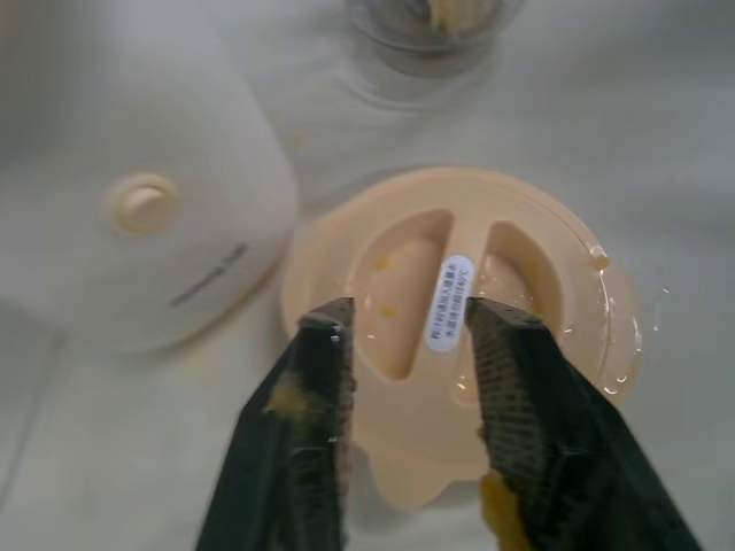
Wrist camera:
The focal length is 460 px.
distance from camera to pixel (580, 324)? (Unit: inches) 6.5 in.
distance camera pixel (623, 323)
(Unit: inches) 6.5 in.
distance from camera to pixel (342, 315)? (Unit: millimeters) 92 mm.
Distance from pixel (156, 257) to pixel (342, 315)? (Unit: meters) 0.094 m.
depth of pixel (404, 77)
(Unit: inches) 10.0 in.
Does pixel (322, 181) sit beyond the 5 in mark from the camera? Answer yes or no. Yes.
